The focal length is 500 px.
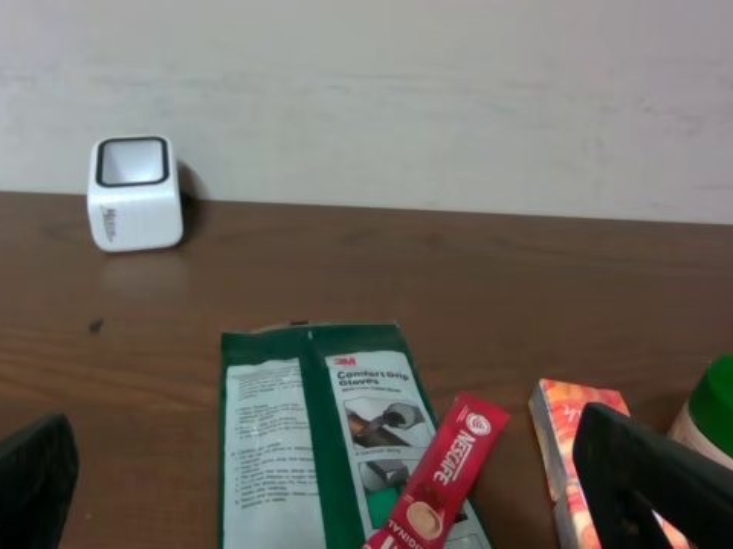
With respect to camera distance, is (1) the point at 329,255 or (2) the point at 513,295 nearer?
(2) the point at 513,295

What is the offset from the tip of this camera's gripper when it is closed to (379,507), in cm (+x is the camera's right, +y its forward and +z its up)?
(1.6, 16.1, -8.5)

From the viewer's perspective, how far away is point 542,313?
0.447 metres

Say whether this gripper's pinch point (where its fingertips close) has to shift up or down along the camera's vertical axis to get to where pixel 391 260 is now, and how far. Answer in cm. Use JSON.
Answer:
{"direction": "up", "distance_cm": 4.9}

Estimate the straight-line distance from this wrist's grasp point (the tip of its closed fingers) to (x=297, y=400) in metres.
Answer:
0.225

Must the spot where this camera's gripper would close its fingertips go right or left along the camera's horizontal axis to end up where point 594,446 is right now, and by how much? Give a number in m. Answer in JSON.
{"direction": "right", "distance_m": 0.051}

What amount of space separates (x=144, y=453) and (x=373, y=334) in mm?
184

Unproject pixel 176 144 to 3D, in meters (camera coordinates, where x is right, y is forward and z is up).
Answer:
(-0.228, 0.571, 0.156)

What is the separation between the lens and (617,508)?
0.291ft

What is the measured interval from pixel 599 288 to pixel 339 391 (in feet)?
0.973

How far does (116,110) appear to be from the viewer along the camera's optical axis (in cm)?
55.0

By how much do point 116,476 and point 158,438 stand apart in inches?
1.27

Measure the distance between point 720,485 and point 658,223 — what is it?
64.9 cm

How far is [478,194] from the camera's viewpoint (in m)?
0.610

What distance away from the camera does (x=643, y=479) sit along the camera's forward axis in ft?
0.266

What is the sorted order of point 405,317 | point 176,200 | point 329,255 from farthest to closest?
point 329,255 → point 176,200 → point 405,317

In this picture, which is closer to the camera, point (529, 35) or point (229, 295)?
point (229, 295)

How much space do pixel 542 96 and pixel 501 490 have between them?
42.5cm

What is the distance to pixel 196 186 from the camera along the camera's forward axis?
23.60 inches

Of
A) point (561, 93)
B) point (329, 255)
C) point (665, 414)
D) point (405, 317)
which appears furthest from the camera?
point (561, 93)

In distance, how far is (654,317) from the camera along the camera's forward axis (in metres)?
0.454

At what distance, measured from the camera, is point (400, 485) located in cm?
26.9

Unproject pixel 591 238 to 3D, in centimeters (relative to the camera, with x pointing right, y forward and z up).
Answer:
(25.3, 58.7, 4.1)

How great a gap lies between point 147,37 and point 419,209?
1.199 ft

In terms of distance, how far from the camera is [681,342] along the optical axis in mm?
426

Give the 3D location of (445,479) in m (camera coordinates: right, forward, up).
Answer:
(0.041, 0.268, -0.109)

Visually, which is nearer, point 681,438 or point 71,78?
point 681,438
